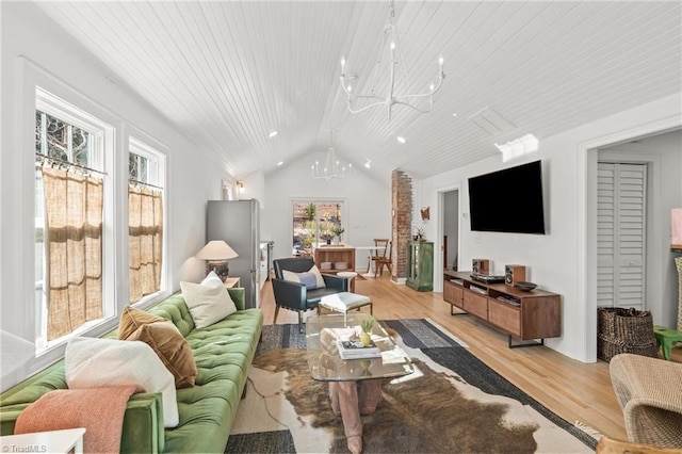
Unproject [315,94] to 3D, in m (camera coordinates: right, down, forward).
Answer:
(-0.33, -1.74, 4.43)

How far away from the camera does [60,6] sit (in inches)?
61.9

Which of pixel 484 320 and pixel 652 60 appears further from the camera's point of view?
pixel 484 320

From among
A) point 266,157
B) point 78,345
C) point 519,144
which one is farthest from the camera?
point 266,157

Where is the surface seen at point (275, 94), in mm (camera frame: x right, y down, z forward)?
(-749, -1517, 3871)

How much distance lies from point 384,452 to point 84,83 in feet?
9.13

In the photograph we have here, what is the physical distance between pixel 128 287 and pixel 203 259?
152 centimetres

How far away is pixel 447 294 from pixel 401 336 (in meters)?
1.33

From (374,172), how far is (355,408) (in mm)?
7285

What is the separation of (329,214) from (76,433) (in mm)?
8380

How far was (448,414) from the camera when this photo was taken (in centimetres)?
234

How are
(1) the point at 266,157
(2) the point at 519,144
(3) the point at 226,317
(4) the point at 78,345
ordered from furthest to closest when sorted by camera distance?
(1) the point at 266,157, (2) the point at 519,144, (3) the point at 226,317, (4) the point at 78,345

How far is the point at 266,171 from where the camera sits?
8531mm

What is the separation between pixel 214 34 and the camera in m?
2.27

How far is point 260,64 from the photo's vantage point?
301 centimetres

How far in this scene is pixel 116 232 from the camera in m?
2.43

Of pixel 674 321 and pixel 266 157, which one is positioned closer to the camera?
pixel 674 321

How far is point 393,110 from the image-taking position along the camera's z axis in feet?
15.5

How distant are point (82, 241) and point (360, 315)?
7.83 ft

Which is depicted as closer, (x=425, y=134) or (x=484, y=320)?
(x=484, y=320)

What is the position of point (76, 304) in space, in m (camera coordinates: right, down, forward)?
(-1.64, 0.48, 2.09)

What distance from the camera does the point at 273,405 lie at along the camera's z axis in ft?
8.07

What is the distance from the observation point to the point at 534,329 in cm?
343
